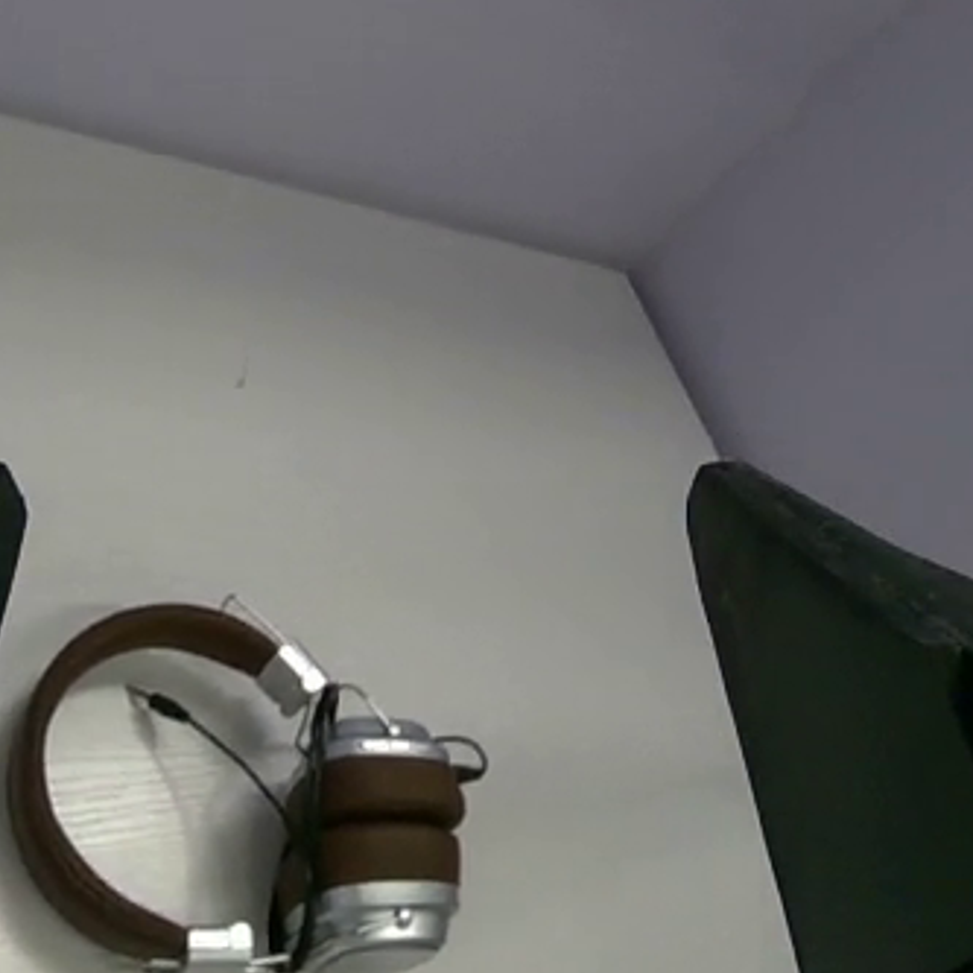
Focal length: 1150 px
Operator: The brown headband sits on which side of the fingers, left or right? Answer in a sentence.
Robot: With respect to the fingers, the brown headband is located on the left.
Operator: Robot, how far forward along the gripper's pointing direction is the headphones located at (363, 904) from your fingertips, in mm? Answer in a sentence.
Robot: The fingertips would come level with the headphones after a forward move of 35 millimeters.
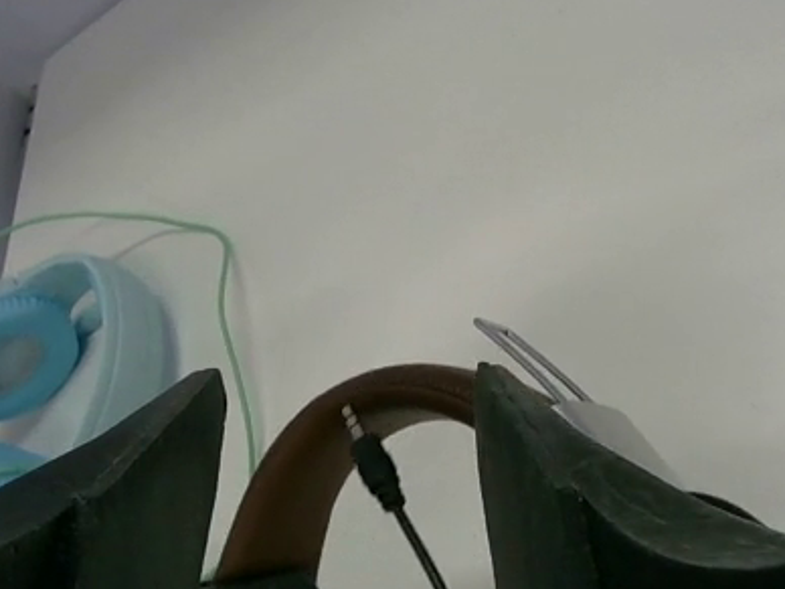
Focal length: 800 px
Operator: The brown headband sits on which side of the fingers, left or right? Answer in a sentence.
Robot: With respect to the fingers, the brown headband is located on the left.
Operator: Robot, how far forward along the gripper's pointing direction is the brown headband from your fingertips, in mm? Answer in a sentence.
Robot: The fingertips would come level with the brown headband after a forward move of 18 millimeters.
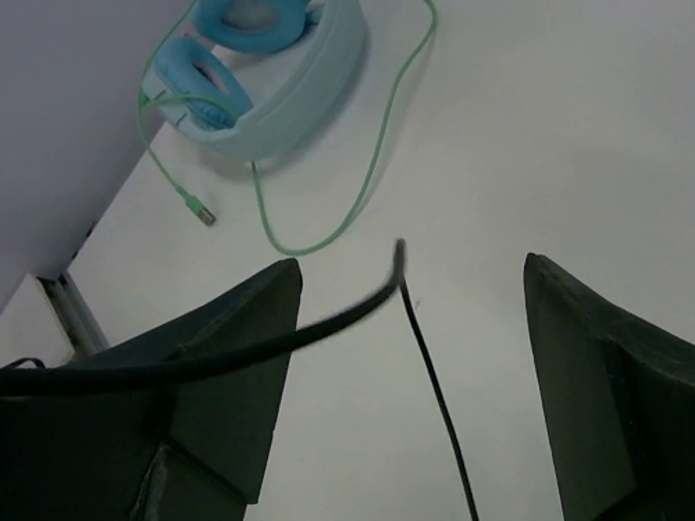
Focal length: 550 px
Operator: The headphones located at (263, 2) sit on which side of the fingers, left or right? Answer in a sentence.
Robot: With respect to the fingers, the headphones located at (263, 2) are located on the left.
Operator: Robot, how far forward along the gripper's pointing direction is the headphones located at (263, 2) from your fingertips, in mm? Answer in a sentence.
Robot: The fingertips would come level with the headphones located at (263, 2) after a forward move of 360 millimeters.
